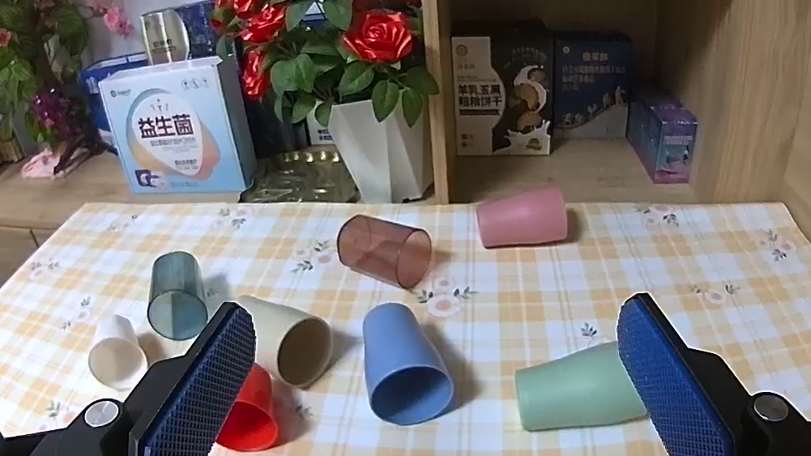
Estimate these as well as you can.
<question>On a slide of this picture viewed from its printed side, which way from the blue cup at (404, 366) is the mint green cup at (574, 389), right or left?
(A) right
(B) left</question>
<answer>(A) right</answer>
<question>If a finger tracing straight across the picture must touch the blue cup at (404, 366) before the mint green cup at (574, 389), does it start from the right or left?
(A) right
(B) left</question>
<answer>(B) left</answer>
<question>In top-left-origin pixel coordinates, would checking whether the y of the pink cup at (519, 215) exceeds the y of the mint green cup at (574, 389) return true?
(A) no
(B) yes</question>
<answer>(A) no</answer>
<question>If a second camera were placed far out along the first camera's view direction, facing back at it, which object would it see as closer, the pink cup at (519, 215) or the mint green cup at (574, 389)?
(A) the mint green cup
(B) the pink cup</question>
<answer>(B) the pink cup</answer>
